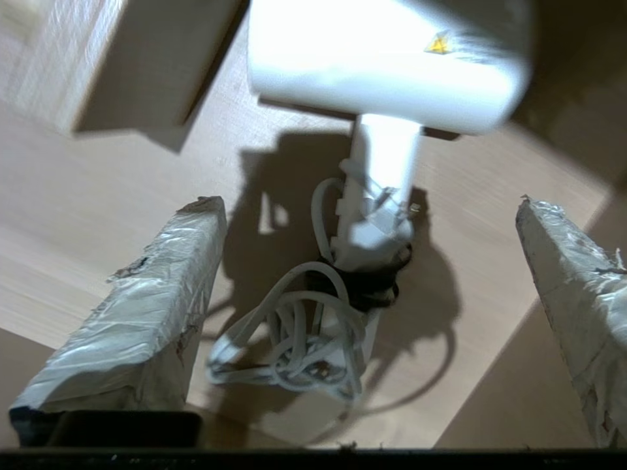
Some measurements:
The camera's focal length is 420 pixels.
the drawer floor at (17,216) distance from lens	8.8 in.
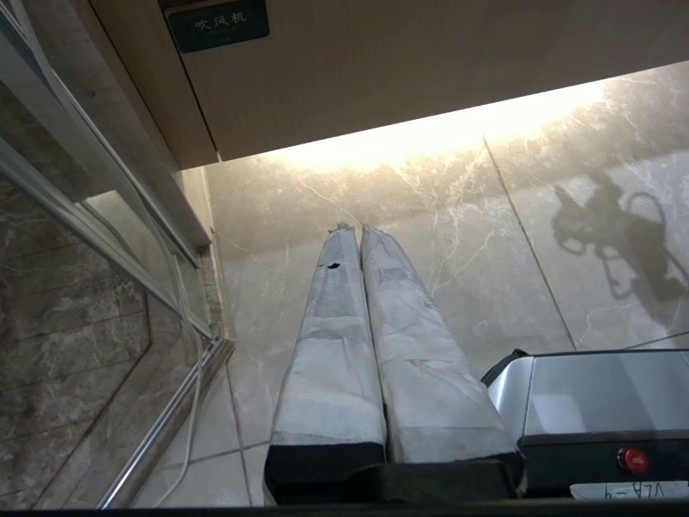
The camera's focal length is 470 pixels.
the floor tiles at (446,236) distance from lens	34.5 in.
